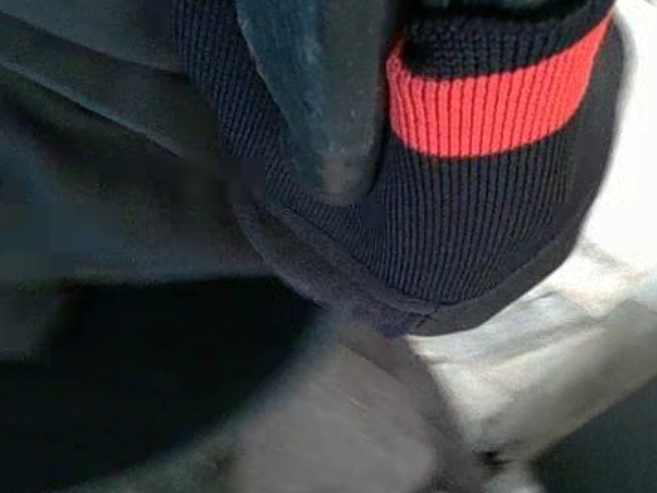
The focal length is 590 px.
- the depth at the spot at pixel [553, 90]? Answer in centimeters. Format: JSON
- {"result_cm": 6.1}
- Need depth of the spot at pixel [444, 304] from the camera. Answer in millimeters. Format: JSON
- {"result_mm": 93}
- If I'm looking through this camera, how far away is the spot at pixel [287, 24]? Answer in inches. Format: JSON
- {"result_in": 2.4}
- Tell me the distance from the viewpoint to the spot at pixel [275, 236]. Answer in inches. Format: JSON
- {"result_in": 4.8}
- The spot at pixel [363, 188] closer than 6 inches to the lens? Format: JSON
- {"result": true}
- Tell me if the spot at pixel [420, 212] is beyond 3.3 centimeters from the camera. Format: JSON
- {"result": true}
